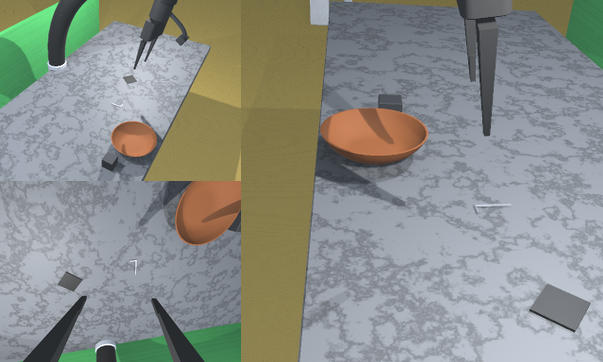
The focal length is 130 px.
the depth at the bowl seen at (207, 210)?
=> 308 millimeters
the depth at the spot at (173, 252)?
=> 359 millimeters
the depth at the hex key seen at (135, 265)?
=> 357 millimeters
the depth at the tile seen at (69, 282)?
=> 349 millimeters
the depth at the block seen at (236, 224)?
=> 312 millimeters
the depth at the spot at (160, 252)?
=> 352 millimeters
